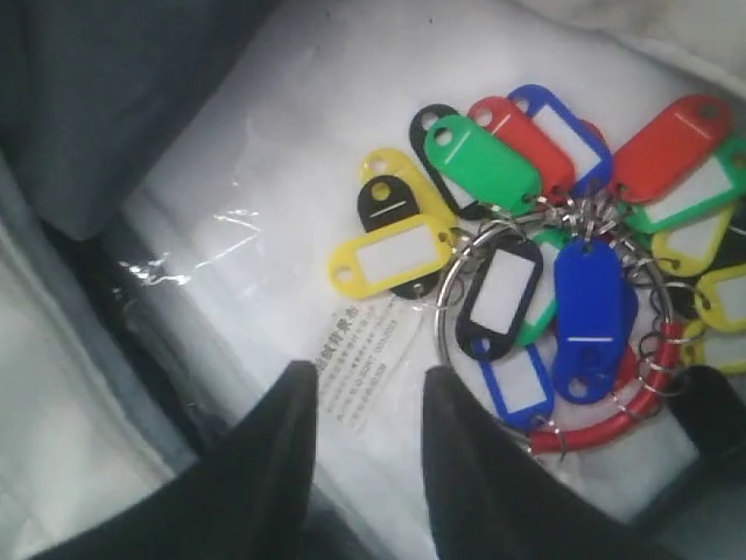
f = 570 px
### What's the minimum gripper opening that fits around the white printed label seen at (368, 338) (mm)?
28 millimetres

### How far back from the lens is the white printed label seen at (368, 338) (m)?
0.219 metres

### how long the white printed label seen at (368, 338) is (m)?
0.050 metres

